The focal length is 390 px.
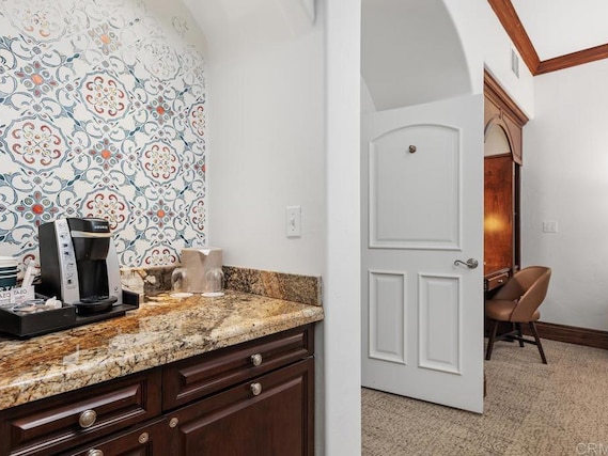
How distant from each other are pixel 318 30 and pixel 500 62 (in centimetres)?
242

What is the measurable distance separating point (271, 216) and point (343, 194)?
29 centimetres

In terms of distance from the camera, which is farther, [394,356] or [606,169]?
[606,169]

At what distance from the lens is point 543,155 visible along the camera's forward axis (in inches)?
161

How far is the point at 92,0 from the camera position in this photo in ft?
4.40

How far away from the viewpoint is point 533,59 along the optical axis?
3907 millimetres

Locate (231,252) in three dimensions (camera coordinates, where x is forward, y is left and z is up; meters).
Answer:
(1.64, 0.31, -0.10)

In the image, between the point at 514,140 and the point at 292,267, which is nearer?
the point at 292,267

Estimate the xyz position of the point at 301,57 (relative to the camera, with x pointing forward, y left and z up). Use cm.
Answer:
(139, 1, 61)

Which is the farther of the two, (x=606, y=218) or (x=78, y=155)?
(x=606, y=218)

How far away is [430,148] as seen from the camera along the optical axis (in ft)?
8.22

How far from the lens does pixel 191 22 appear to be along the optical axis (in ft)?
5.43

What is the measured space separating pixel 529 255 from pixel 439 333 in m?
2.29

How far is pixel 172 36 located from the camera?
1591 mm

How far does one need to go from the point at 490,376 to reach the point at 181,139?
279 cm

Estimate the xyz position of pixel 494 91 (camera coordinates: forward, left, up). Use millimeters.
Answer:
(3171, -1516, 1093)

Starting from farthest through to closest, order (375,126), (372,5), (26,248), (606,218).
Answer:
(606,218) → (375,126) → (372,5) → (26,248)

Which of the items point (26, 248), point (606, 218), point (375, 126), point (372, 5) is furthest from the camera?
point (606, 218)

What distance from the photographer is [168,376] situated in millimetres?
907

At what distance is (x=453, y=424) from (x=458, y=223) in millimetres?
1157

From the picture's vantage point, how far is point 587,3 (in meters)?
2.93

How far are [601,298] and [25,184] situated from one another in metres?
4.57

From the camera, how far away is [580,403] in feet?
8.33
